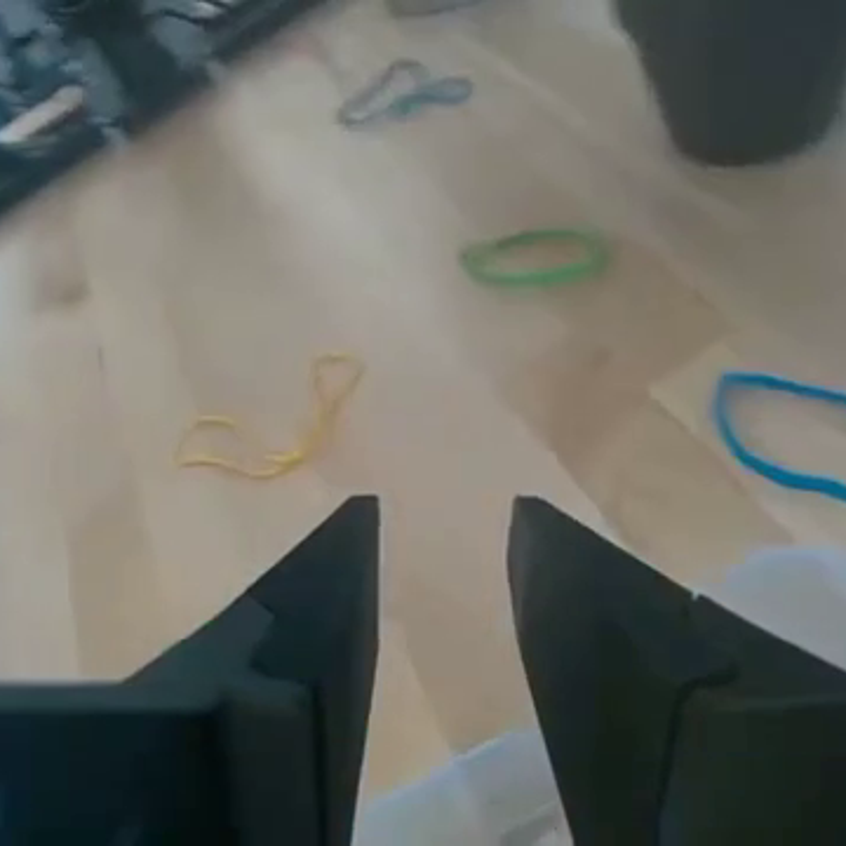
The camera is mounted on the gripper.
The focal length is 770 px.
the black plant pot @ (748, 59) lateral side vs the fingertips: right
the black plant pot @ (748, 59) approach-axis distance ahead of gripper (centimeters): 25.3
